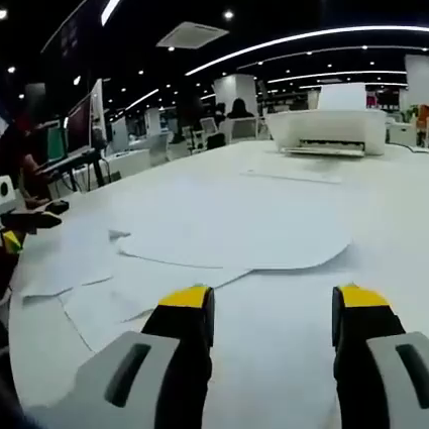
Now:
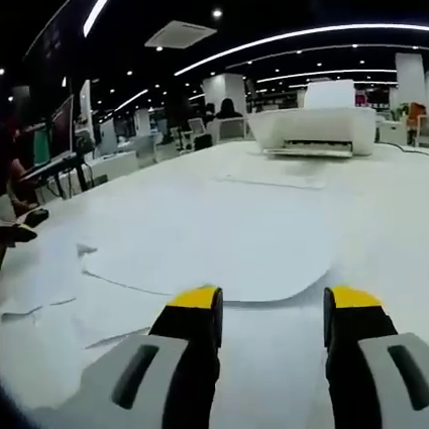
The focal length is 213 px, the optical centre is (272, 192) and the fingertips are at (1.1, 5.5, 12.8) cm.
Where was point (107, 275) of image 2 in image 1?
[144, 254]
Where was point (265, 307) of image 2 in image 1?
[283, 277]
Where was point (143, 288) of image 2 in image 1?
[186, 263]
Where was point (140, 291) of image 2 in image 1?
[183, 266]
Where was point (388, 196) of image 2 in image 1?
[398, 190]
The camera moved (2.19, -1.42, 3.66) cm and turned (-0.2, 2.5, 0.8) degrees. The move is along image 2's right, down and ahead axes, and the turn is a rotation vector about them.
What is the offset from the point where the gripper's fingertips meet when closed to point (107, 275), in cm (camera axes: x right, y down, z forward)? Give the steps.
Match in image 1: (144, 254)
Lens distortion: too large to triangulate
Estimated depth: about 17.0 cm
Right of the camera: about -18.3 cm
Down from the camera: about 9.1 cm
From the fingertips = (right, down, depth) - fingertips = (-18.3, 9.1, 17.0) - (1.1, 5.5, 12.8) = (-19.4, 3.6, 4.2) cm
Would the fingertips close on that exact spot? no
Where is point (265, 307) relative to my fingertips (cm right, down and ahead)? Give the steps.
Match in image 1: (283, 277)
Lens distortion: too large to triangulate
Estimated depth: about 14.3 cm
Right of the camera: about -0.5 cm
Down from the camera: about 8.6 cm
From the fingertips = (right, down, depth) - fingertips = (-0.5, 8.6, 14.3) - (1.1, 5.5, 12.8) = (-1.6, 3.1, 1.5) cm
Would the fingertips close on that exact spot? no
